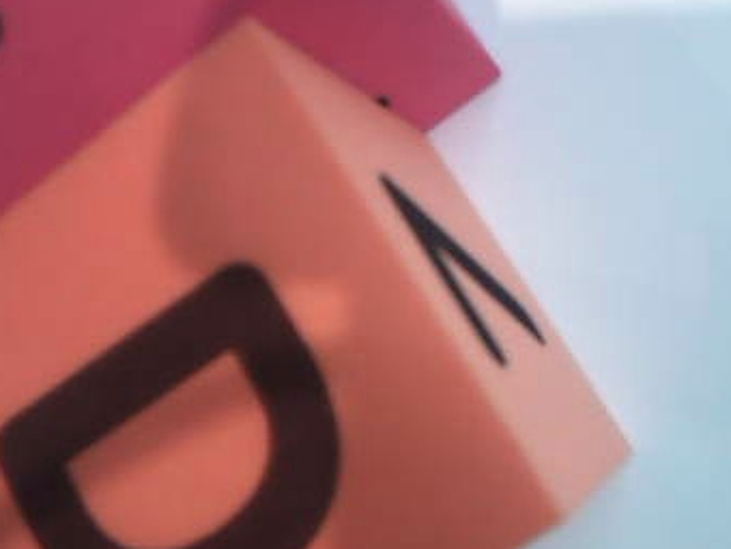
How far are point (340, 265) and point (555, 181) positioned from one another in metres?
0.054

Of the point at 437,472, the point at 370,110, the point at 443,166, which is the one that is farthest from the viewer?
the point at 443,166

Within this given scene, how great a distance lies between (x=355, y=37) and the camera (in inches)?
3.95

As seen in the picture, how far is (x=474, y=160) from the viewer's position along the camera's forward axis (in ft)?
0.431

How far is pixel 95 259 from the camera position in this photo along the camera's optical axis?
91 millimetres

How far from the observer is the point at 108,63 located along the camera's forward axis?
0.307 ft

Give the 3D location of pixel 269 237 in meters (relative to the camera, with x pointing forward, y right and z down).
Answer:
(0.085, -0.008, -0.003)

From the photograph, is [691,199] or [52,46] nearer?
[52,46]

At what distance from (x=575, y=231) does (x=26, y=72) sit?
0.219ft

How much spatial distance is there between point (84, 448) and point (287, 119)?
1.35 inches

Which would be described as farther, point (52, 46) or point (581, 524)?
point (581, 524)

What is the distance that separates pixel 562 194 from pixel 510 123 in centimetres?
1.2

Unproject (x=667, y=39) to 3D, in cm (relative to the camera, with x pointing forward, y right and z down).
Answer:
(12.3, 3.9, -3.0)

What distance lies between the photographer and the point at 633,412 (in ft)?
0.400

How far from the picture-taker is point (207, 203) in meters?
0.087

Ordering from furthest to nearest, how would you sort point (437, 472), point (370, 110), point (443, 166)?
point (443, 166) > point (370, 110) > point (437, 472)

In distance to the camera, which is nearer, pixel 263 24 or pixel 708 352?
pixel 263 24

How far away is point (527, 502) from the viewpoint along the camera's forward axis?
7.5 centimetres

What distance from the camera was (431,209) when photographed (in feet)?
0.337

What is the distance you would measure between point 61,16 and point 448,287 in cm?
4.4

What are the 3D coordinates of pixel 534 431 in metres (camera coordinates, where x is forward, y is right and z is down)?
(0.082, 0.014, 0.013)

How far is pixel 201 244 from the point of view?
0.285 ft
